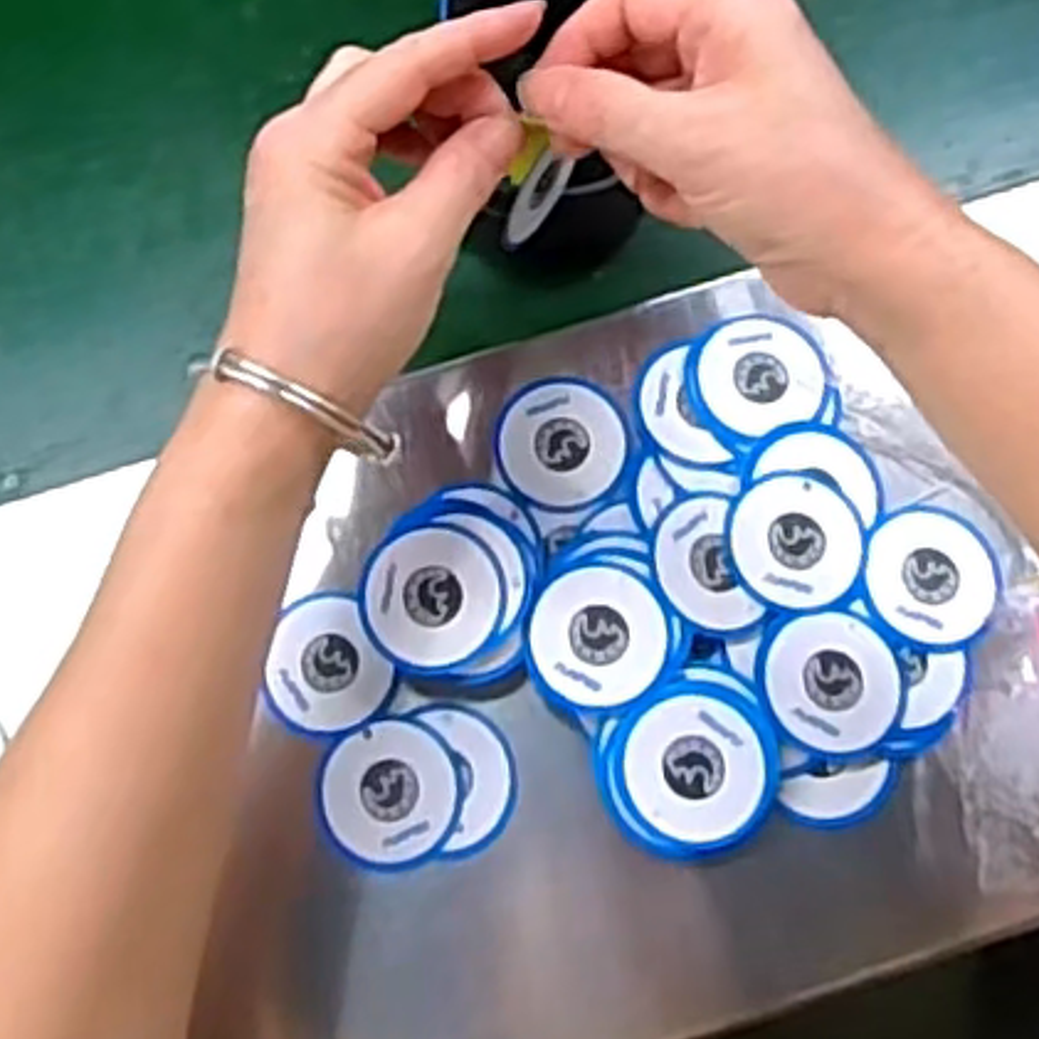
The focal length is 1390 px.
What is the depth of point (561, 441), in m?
0.50
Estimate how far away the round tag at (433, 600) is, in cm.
46.3
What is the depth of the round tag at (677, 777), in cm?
44.5
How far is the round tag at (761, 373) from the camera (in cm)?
49.4
